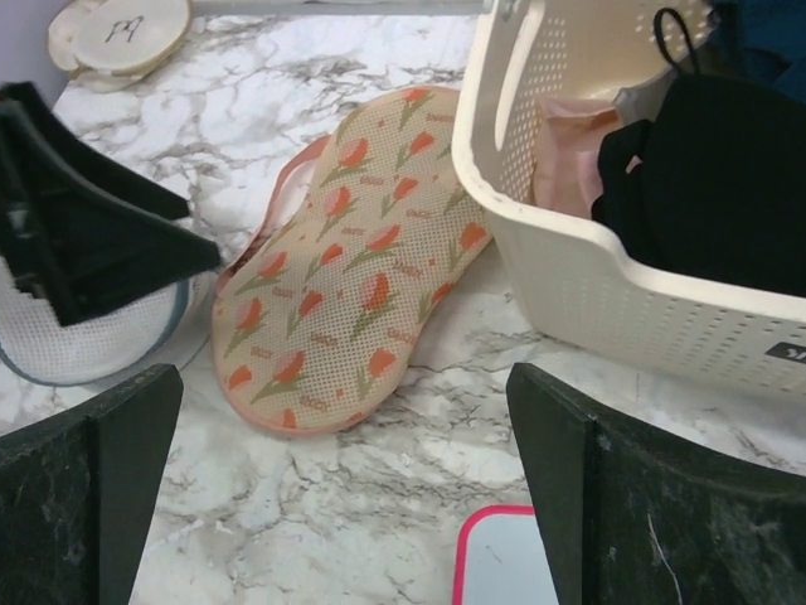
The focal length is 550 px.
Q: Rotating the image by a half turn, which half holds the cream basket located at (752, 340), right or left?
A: left
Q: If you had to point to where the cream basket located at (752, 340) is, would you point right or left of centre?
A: right
